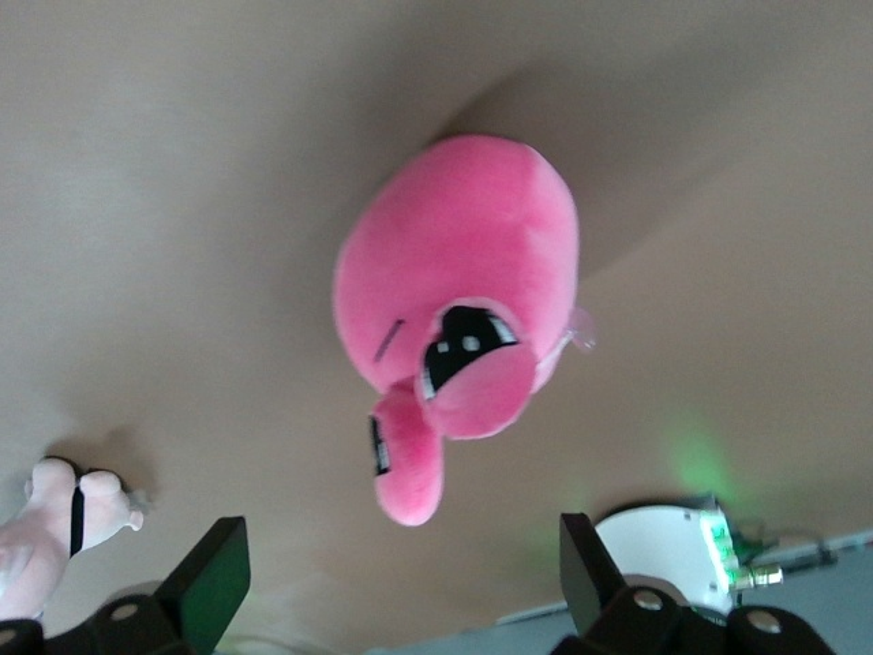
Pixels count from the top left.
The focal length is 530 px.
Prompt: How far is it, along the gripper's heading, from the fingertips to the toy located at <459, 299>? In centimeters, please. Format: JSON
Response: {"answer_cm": 8.8}

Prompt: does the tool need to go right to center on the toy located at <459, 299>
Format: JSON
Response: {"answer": true}

